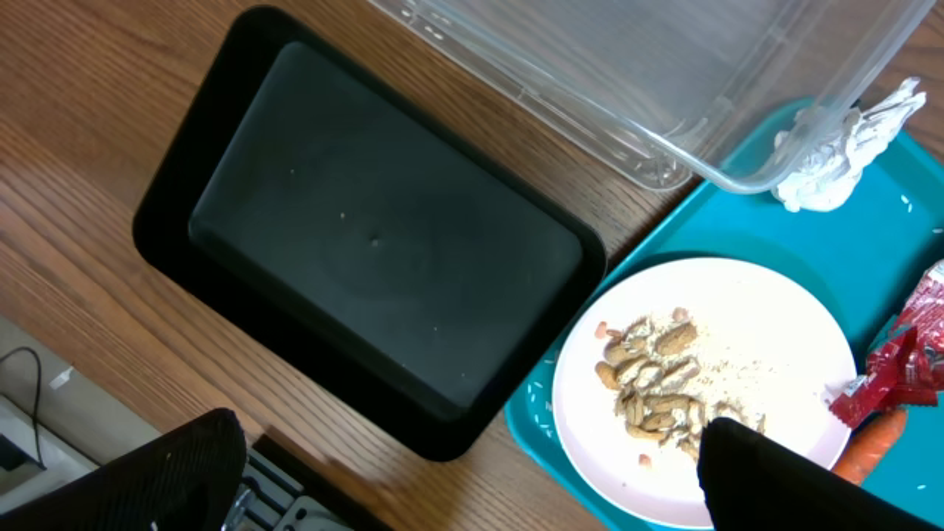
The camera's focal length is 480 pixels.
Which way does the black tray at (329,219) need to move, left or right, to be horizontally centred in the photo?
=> right
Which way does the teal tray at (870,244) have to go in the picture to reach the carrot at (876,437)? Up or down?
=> down
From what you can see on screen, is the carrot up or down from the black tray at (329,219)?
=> down
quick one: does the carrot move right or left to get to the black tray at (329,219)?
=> left
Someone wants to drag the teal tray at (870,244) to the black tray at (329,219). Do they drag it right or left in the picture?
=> left
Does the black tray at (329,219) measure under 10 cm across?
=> no
